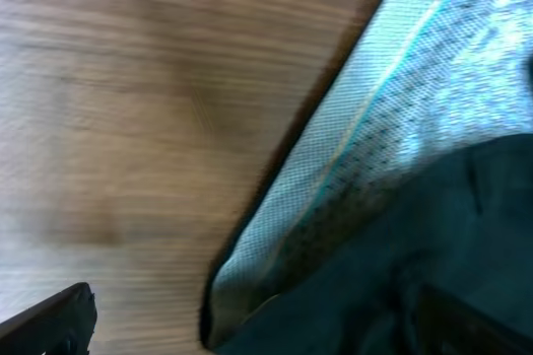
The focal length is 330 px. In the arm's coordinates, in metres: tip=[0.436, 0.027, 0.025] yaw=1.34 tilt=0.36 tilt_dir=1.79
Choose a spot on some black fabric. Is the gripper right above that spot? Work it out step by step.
Black fabric: pixel (473, 234)
Where the gripper would land: (223, 239)
Gap right in the image ≈ 0.124 m
Gap up in the image ≈ -0.011 m
Image right, in the arm's axes = (cos(yaw), sin(yaw)) = (cos(1.34), sin(1.34)) = (0.229, 0.973)
Image up, in the arm's axes = (-sin(yaw), cos(yaw)) = (-0.973, 0.229)
Move = gap right × image right + gap up × image up = 0.124 × (0.229, 0.973) + (-0.011) × (-0.973, 0.229) = (0.039, 0.118) m
New position = tip + move = (0.436, 0.027) + (0.039, 0.118) = (0.475, 0.145) m
Length of the move = √(0.039² + 0.118²) = 0.124 m
Lined up (within 0.02 m)? 0.124 ≥ 0.02, so no
